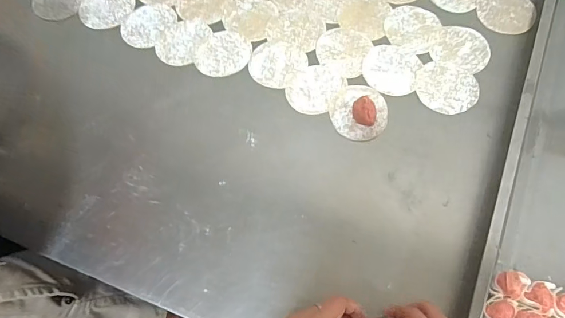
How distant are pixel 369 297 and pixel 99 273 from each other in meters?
0.315

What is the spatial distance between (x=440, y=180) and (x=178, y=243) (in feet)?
1.067

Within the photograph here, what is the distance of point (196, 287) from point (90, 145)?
0.234 metres

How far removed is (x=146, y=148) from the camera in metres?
0.549

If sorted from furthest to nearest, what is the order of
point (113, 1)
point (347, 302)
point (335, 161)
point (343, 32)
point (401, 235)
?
point (113, 1), point (343, 32), point (335, 161), point (401, 235), point (347, 302)

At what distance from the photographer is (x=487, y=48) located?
0.536m

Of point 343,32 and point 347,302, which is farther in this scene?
point 343,32

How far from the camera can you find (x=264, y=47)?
588 millimetres

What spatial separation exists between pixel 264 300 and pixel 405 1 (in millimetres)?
459

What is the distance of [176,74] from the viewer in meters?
0.589

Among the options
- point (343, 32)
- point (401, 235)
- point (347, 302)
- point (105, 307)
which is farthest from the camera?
point (105, 307)

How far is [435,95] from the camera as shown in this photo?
521mm

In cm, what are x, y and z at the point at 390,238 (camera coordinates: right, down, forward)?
(12.8, 9.3, 46.1)

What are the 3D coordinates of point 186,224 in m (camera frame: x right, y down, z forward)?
(-0.114, 0.080, 0.503)

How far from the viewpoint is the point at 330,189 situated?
0.499 metres

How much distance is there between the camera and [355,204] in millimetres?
485

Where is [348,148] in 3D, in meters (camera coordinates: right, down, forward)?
(0.086, -0.014, 0.512)

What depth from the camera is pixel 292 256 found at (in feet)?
1.558

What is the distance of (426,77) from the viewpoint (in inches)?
20.97

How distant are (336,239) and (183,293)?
0.610 feet

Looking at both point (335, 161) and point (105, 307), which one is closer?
point (335, 161)

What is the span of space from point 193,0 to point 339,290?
47.0 cm

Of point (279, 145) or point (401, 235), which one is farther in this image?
point (279, 145)
